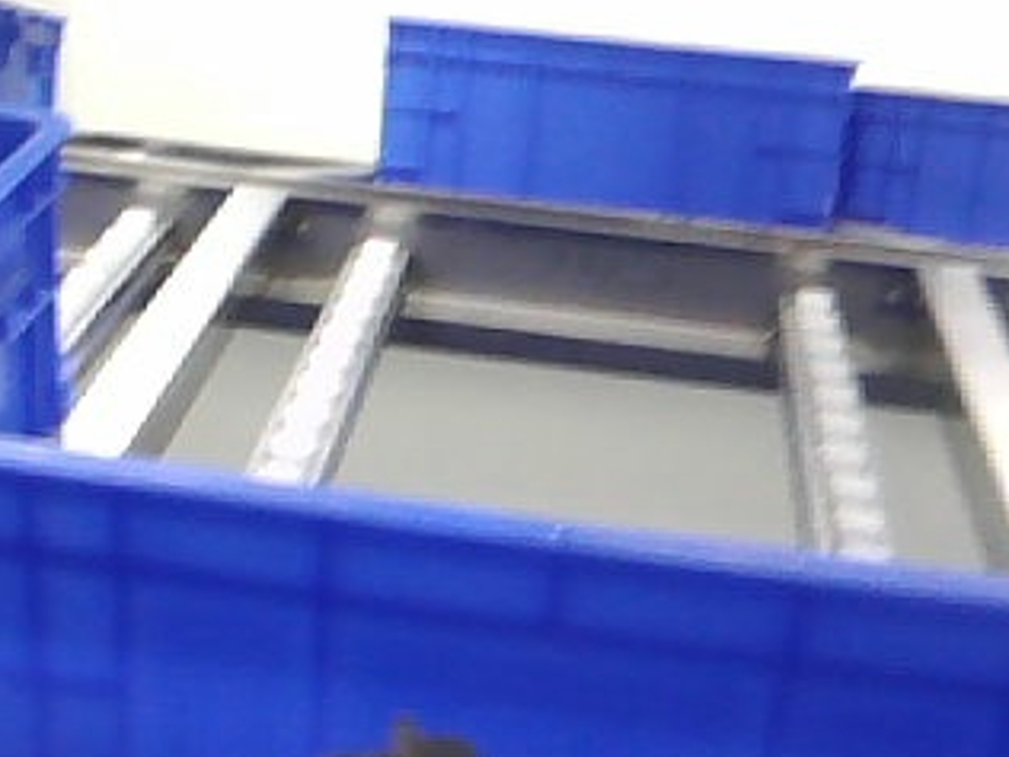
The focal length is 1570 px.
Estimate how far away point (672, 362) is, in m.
1.106
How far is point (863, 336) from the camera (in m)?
1.105
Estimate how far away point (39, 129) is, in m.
0.758
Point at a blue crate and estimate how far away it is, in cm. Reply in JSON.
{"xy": [611, 122], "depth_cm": 147.1}
